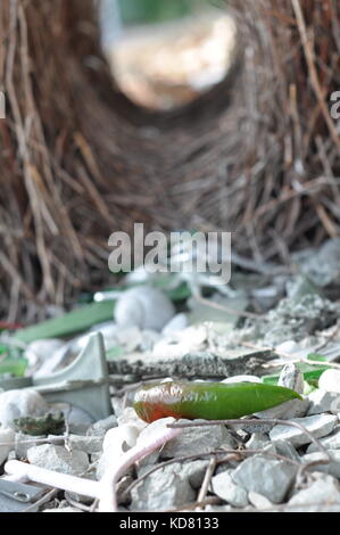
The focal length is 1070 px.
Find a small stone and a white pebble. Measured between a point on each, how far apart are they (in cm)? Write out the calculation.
Small stone: pixel (198, 441), depth ≈ 33.4 cm
White pebble: pixel (143, 309), depth ≈ 47.1 cm
Gap across the image ≈ 4.1 cm
Depth gap = 47.1 - 33.4 = 13.7 cm
Total distance = √(gap across the image² + depth gap²) = √(4.1² + 13.7²) = 14.3 cm
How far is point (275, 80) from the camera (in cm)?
50.1
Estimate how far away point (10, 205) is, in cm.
53.4
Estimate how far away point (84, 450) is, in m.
0.35
